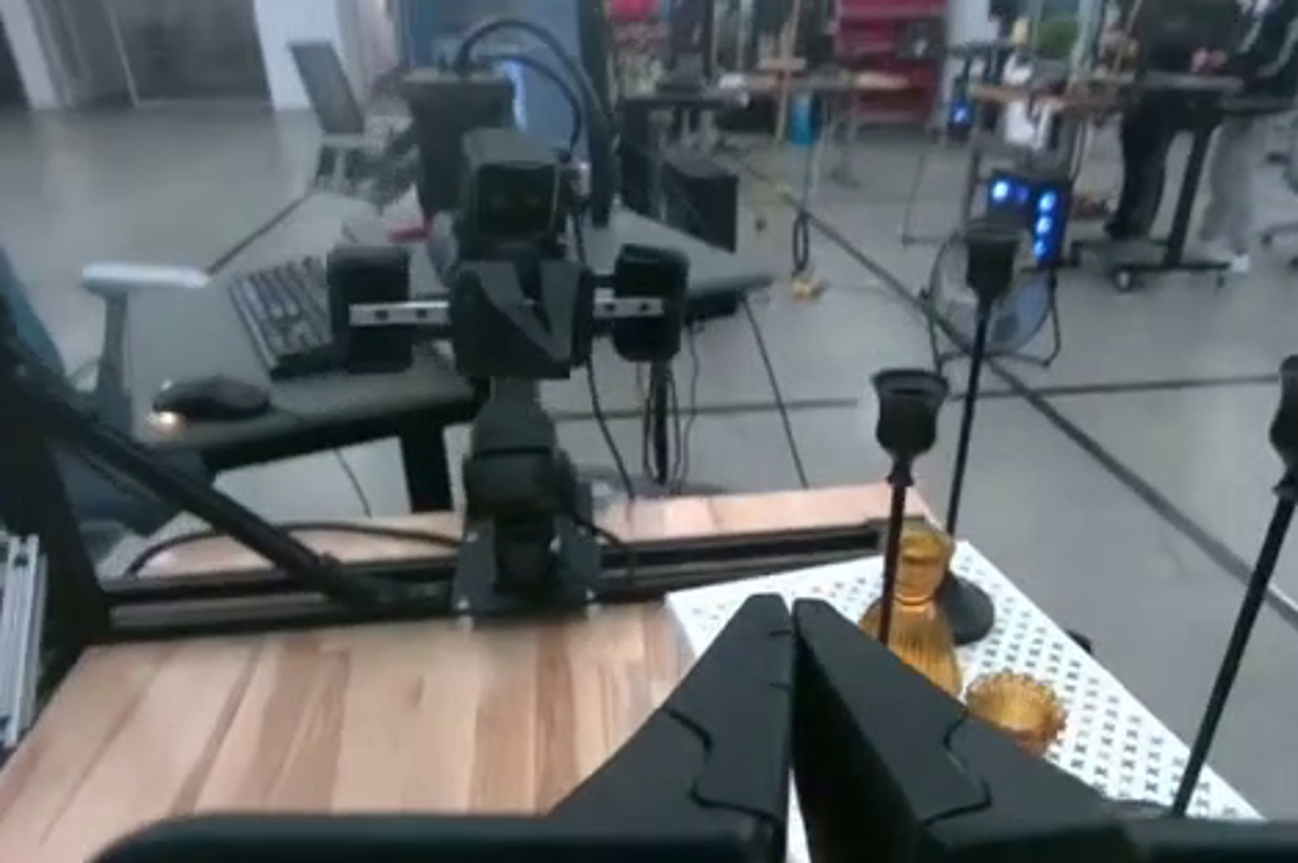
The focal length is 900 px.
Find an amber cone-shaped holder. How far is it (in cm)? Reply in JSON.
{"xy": [1014, 701], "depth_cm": 35.5}
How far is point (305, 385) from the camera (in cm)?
104.7
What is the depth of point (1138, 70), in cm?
457.7
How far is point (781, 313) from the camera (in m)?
4.189
